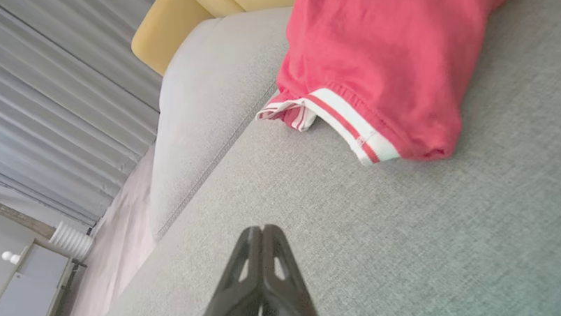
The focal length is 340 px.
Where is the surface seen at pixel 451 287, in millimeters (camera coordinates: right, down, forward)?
(70, 53, 138)

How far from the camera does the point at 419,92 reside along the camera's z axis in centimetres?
17.8

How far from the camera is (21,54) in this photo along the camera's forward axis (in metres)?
3.118

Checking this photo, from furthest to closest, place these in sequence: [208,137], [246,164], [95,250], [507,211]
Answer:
[95,250] → [208,137] → [246,164] → [507,211]

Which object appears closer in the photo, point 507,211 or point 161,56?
point 507,211

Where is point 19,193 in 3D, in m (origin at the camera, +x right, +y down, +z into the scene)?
(-2.724, 0.356, 3.379)

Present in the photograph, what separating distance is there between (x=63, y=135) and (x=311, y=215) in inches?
154.75

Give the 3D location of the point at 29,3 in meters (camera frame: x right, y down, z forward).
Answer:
(-2.198, -1.361, 3.036)

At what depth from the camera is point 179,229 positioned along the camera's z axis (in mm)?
387

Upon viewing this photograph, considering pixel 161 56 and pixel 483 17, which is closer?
pixel 483 17

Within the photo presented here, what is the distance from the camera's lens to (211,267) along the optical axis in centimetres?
26.8

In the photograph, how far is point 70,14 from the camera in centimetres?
316.2

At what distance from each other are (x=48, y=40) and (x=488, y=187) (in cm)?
388.7

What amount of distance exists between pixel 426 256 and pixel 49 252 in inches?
129.60

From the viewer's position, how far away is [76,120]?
3428mm

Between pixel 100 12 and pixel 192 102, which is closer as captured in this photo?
pixel 192 102

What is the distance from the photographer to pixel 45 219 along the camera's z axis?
3309mm

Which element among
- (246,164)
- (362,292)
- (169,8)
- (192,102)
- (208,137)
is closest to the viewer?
(362,292)

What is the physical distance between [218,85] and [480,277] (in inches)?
26.50

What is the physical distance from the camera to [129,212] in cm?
267.4

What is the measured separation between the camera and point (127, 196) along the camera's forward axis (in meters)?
3.108

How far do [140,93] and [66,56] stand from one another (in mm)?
718

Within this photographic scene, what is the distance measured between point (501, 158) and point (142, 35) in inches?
112.89
